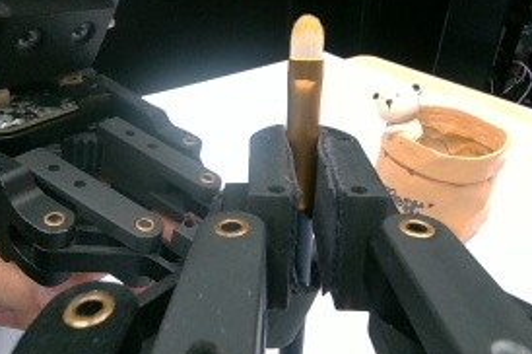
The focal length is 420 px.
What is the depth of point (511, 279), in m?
0.264
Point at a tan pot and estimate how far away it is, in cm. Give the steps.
Location: (439, 170)
Endpoints: (382, 139), (490, 188)
Span in the image = √((490 - 382)² + (188 - 139)²) = 119 px
True span ≈ 7.2 cm
Distance from the camera = focal length × true span / span in the image = 420 × 7.2 / 119 = 25.4 cm
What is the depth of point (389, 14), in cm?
149.2
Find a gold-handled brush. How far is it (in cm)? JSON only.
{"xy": [305, 72], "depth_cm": 9.4}
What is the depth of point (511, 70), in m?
1.772
